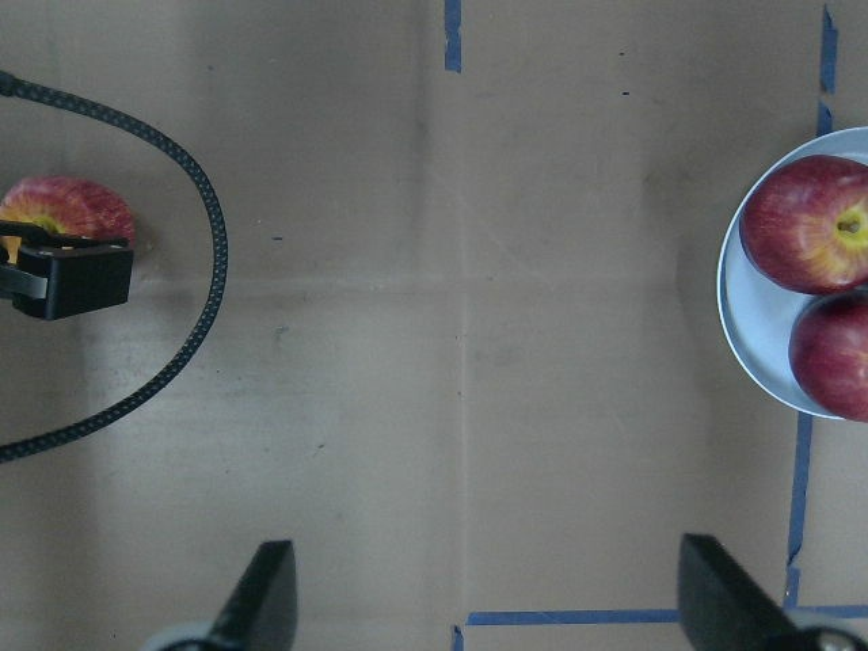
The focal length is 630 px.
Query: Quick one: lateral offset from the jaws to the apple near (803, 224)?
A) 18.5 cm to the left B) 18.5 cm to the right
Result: B) 18.5 cm to the right
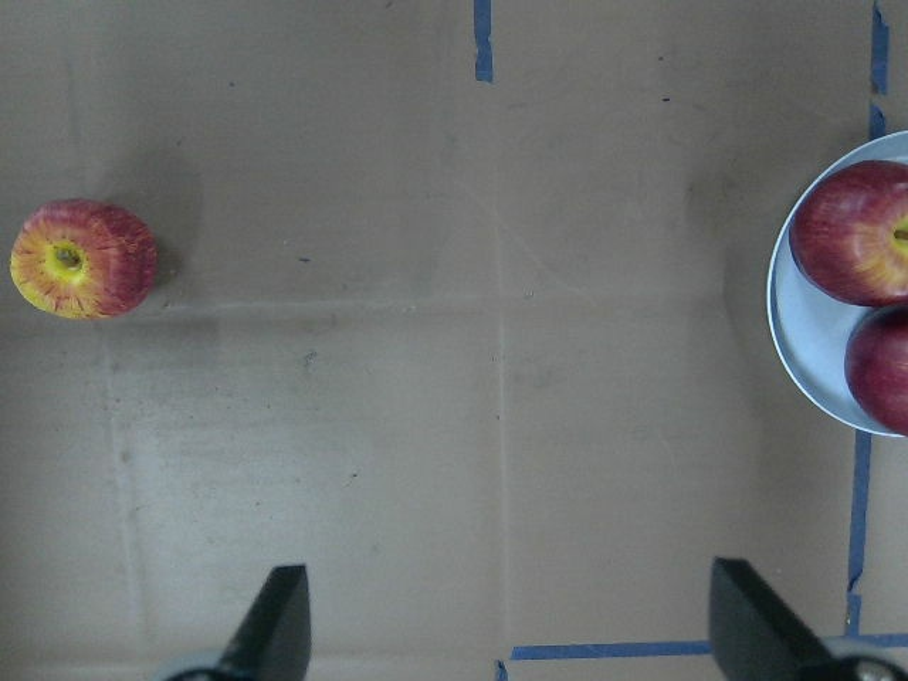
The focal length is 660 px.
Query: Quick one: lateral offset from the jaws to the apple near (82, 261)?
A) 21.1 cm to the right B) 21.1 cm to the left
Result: B) 21.1 cm to the left
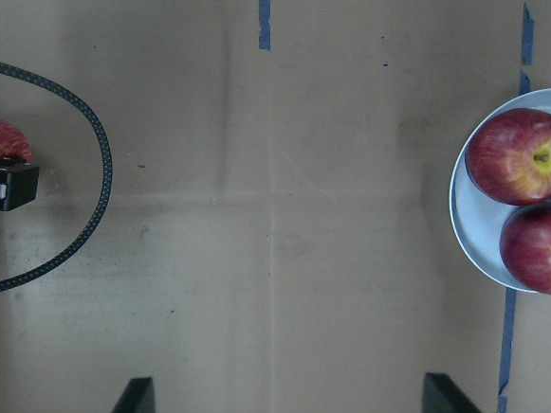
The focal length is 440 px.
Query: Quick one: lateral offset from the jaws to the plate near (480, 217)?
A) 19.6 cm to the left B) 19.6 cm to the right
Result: B) 19.6 cm to the right
